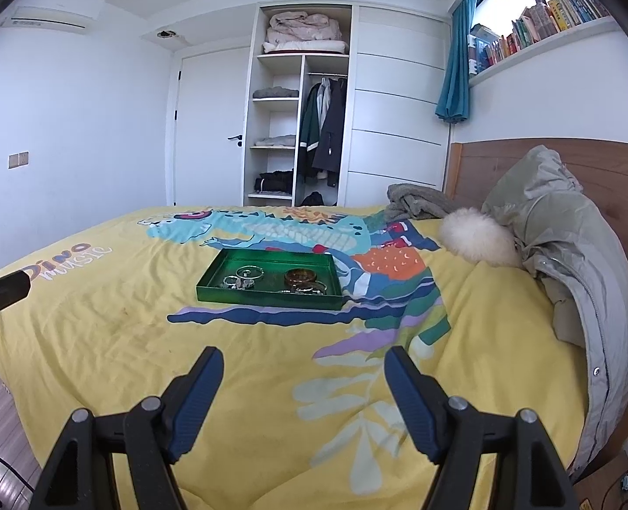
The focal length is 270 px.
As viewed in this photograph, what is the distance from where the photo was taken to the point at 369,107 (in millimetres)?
1593

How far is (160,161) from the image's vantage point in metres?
2.377

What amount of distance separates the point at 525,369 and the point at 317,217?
1075 millimetres

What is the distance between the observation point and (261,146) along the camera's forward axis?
72.89 inches

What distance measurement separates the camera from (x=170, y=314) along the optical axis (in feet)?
1.509

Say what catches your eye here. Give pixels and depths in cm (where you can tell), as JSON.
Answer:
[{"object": "open wardrobe", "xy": [302, 109], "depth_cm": 173.7}, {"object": "white fluffy cushion", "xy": [476, 241], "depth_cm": 54.2}, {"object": "grey cloth", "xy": [415, 202], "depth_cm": 98.4}, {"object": "wooden headboard", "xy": [614, 174]}, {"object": "silver rings", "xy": [245, 277]}, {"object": "brown bangle", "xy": [300, 277]}]

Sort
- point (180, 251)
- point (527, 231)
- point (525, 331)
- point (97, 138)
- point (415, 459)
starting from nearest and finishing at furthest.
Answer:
point (415, 459)
point (525, 331)
point (527, 231)
point (180, 251)
point (97, 138)

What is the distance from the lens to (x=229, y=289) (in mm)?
508

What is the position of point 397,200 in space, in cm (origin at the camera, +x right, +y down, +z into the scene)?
(34.9, -22.9, 106.7)

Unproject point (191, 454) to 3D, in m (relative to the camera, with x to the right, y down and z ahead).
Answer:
(-0.138, 0.223, 0.217)

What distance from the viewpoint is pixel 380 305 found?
52.8 centimetres

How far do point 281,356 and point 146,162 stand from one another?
8.607 ft

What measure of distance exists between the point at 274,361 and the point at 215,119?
256.4cm

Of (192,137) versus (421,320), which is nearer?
(421,320)

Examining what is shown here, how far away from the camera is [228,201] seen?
2.527 m

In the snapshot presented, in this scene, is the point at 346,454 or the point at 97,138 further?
the point at 97,138

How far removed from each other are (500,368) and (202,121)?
284.5 cm

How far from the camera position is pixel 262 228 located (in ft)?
3.295
